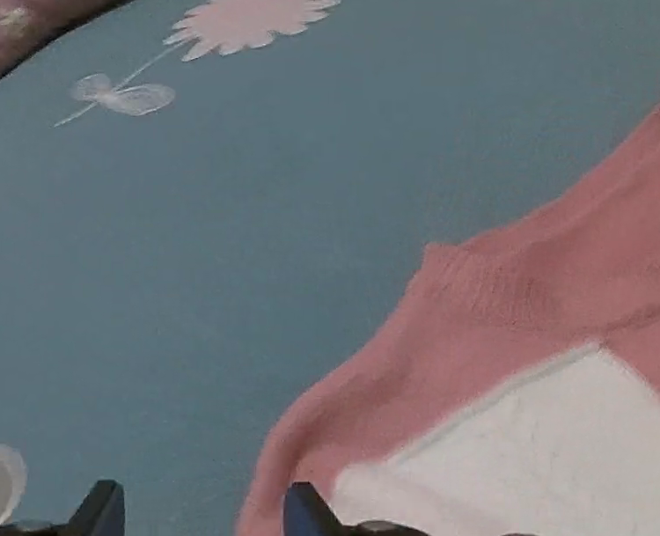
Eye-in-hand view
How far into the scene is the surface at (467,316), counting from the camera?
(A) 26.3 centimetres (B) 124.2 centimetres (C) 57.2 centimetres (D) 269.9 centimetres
A
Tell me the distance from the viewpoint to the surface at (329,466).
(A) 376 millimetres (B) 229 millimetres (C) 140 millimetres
B
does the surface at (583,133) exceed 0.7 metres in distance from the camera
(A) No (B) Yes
A
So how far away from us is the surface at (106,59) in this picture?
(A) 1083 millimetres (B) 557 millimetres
B
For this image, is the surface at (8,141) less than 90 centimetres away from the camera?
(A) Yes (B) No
A
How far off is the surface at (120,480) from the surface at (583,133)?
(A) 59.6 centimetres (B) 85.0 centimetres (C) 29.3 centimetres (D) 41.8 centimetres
C
